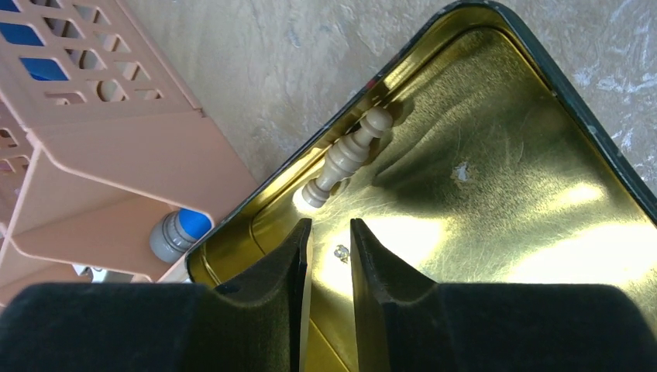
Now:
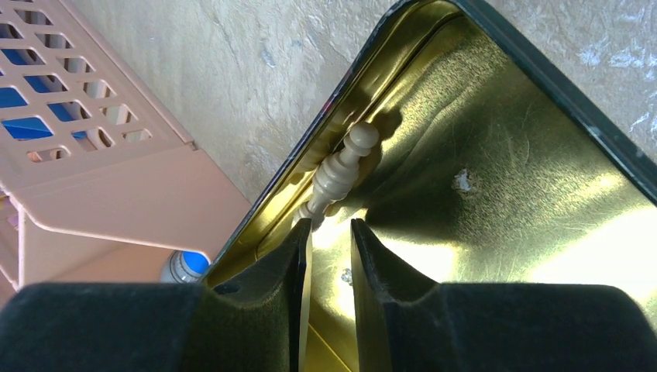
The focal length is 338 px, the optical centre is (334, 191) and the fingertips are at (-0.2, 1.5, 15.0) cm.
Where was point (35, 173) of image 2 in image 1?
[52, 114]
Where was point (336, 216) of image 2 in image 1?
[338, 192]
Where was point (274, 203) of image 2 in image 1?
[280, 178]
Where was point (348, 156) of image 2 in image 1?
[363, 137]
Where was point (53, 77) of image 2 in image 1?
[70, 23]
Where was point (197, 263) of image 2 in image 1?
[194, 225]
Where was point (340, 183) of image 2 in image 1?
[354, 161]
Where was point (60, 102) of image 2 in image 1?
[76, 49]
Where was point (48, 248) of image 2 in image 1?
[52, 190]
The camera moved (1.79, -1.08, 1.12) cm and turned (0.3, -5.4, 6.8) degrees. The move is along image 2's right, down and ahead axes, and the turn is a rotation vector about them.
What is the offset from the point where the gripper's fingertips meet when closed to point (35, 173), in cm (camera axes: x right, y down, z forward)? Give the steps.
Same point in image 1: (52, 114)
Lens distortion: small
Corrected for the turn = (52, 114) rotated by (-0.3, 5.4, -6.8) degrees = (96, 151)
Parallax in x = 96 − 35 = 61 px
Pixels from centre = 96 − 334 = -238 px
Depth = (focal length × move right − pixels from centre × move ahead) ÷ parallax = (338 × 1.79 − (-238) × 1.12) ÷ 61 = (605.02 − (-266.56)) ÷ 61 = 871.58 ÷ 61 = 14.3 cm
Right of the camera ≈ -12.9 cm
Down from the camera ≈ -0.8 cm
From the fingertips = (right, down, depth) − fingertips = (-12.9, -0.8, 14.3) − (-0.2, 1.5, 15.0) = (-12.7, -2.3, -0.7) cm
Would closing now pinch that exact spot? no
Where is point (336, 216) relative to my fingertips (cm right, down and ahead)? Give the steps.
Same point in image 1: (338, 192)
Lens distortion: small
Corrected for the turn = (338, 192) rotated by (-0.3, 5.4, -6.8) degrees = (370, 191)
Parallax in x = 370 − 336 = 34 px
Pixels from centre = 370 − 334 = 36 px
Depth = (focal length × move right − pixels from centre × move ahead) ÷ parallax = (338 × 1.79 − 36 × 1.12) ÷ 34 = (605.02 − 40.32) ÷ 34 = 564.7 ÷ 34 = 16.6 cm
Right of the camera = (x − centre x) × depth ÷ focal length = (336 − 334) × 16.6 ÷ 338 = 0.1 cm
Down from the camera = (y − centre y) × depth ÷ focal length = (216 − 191) × 16.6 ÷ 338 = 1.2 cm
From the fingertips = (right, down, depth) − fingertips = (0.1, 1.2, 16.6) − (-0.2, 1.5, 15.0) = (0.3, -0.3, 1.6) cm
Would closing now pinch that exact spot? maybe
